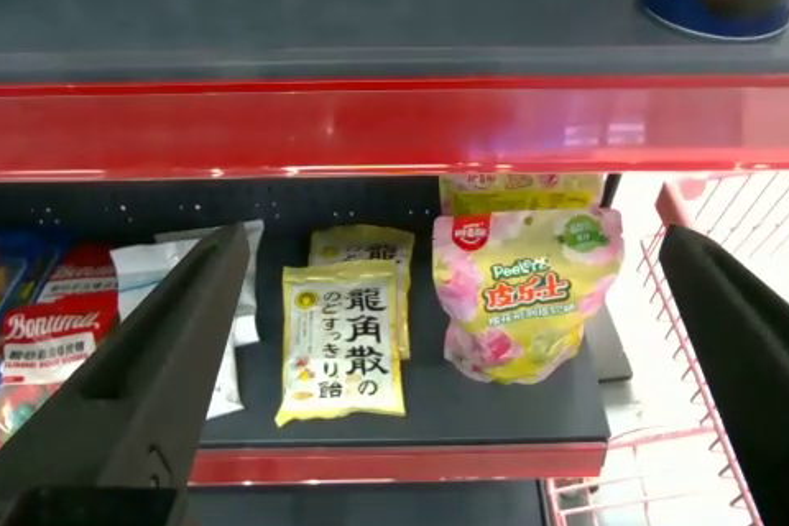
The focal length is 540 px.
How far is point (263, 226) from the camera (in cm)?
70.2
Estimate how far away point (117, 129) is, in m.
0.222
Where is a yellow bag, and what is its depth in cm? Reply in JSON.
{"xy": [339, 342], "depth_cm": 58.0}
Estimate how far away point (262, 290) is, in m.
0.652
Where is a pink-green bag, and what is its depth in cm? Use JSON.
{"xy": [525, 293], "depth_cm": 49.5}
